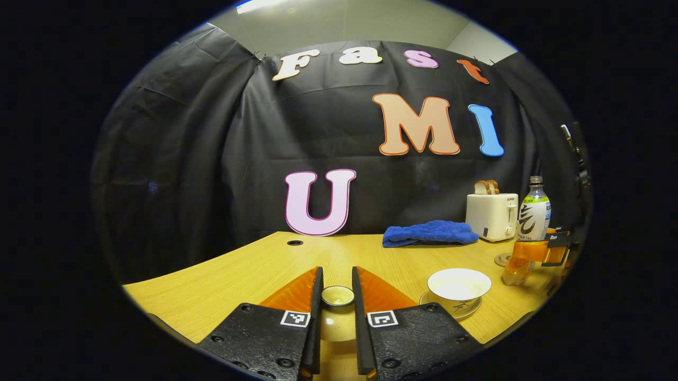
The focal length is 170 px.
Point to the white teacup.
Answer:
(458,285)

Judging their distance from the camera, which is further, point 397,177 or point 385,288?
point 397,177

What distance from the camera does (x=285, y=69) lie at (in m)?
0.671

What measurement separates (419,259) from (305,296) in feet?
1.132

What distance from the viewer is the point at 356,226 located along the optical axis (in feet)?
2.112

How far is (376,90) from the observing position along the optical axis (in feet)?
2.062

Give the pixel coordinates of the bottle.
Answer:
(529, 227)

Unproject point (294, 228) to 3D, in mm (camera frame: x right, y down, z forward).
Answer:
(-167, 156, 609)

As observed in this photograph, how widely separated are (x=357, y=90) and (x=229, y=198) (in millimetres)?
775

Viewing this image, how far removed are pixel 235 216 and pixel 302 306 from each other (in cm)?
66.2

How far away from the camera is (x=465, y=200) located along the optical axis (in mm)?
561

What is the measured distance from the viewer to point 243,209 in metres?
0.617

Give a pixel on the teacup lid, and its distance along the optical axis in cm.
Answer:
(337, 296), 10.7 cm

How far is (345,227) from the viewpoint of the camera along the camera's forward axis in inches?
25.37

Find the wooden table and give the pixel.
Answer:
(254, 270)

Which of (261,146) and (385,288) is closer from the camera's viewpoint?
(385,288)

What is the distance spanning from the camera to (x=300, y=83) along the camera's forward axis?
2.156 ft

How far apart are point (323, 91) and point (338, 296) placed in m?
0.825

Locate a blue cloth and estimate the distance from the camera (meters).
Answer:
[430,234], 0.415 meters

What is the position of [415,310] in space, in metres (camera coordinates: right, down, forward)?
(0.043, 0.075, 0.065)

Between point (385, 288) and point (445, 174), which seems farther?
point (445, 174)

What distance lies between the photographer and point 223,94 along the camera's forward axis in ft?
1.814
